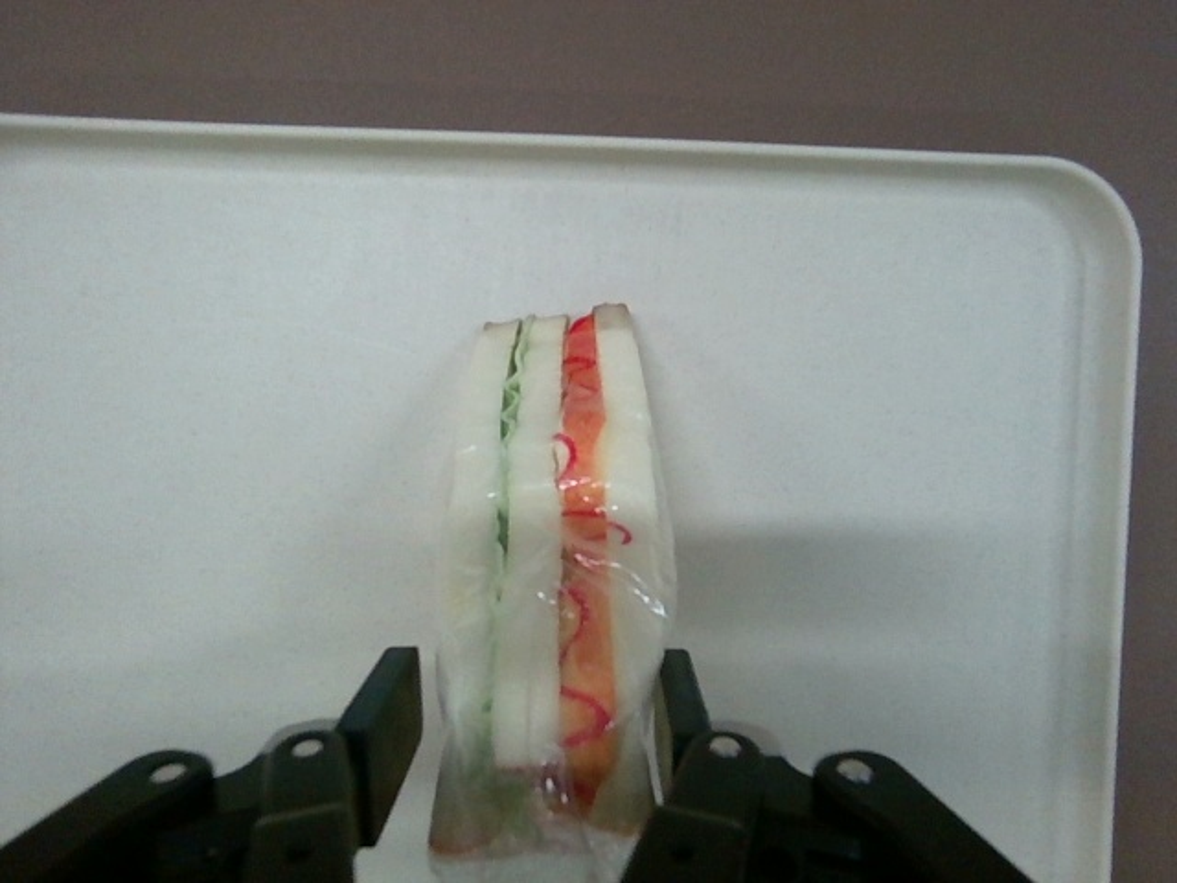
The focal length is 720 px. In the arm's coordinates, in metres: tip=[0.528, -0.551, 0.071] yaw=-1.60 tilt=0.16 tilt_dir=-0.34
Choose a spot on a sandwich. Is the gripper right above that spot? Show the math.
Sandwich: at (550, 552)
Spot straight below the gripper: (540, 679)
Gap right in the picture: about 0.003 m
Gap up in the picture: about 0.032 m
Picture right, in the arm's axes = (cos(yaw), sin(yaw)) = (cos(-1.60), sin(-1.60)) = (-0.029, -1.000)
Picture up, in the arm's axes = (-sin(yaw), cos(yaw)) = (1.000, -0.029)
Move = gap right * picture right + gap up * picture up = 0.003 * (-0.029, -1.000) + 0.032 * (1.000, -0.029) = (0.032, -0.004) m
New position = tip + move = (0.528, -0.551) + (0.032, -0.004) = (0.560, -0.555) m
Distance to move = sqrt(0.032^2 + (-0.004)^2) = 0.032 m
Lined up (within 0.02 m)? 0.032 >= 0.02, so no
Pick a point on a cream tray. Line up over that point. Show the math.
Cream tray: at (221, 368)
Spot straight below the gripper: (540, 679)
Gap right in the picture: about -0.099 m
Gap up in the picture: about 0.078 m
Picture right, in the arm's axes = (cos(yaw), sin(yaw)) = (cos(-1.60), sin(-1.60)) = (-0.029, -1.000)
Picture up, in the arm's axes = (-sin(yaw), cos(yaw)) = (1.000, -0.029)
Move = gap right * picture right + gap up * picture up = -0.099 * (-0.029, -1.000) + 0.078 * (1.000, -0.029) = (0.081, 0.097) m
New position = tip + move = (0.528, -0.551) + (0.081, 0.097) = (0.609, -0.454) m
Distance to move = sqrt(0.081^2 + 0.097^2) = 0.126 m
Lined up before moving (within 0.02 m)? 0.126 >= 0.02, so no
